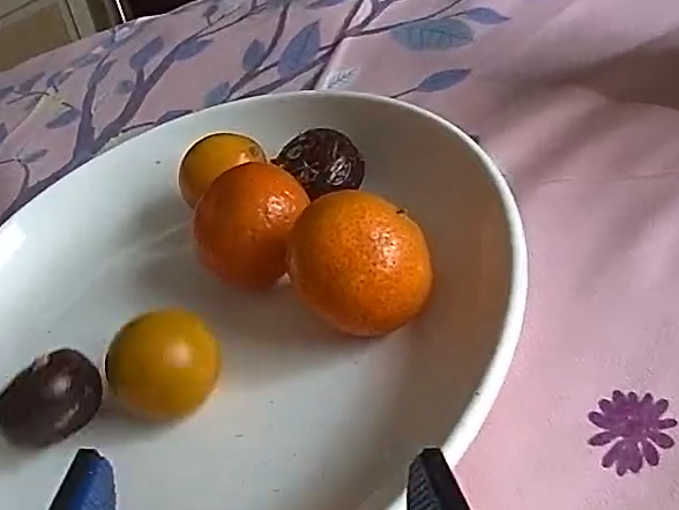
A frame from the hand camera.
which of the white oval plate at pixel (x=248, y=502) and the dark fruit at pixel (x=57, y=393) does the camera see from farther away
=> dark fruit
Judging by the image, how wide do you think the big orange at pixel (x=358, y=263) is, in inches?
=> 1.8
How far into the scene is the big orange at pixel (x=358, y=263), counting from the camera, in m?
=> 0.206
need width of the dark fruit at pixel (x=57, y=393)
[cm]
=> 2.8
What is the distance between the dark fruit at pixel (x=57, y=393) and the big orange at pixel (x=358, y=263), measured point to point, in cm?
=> 11.5
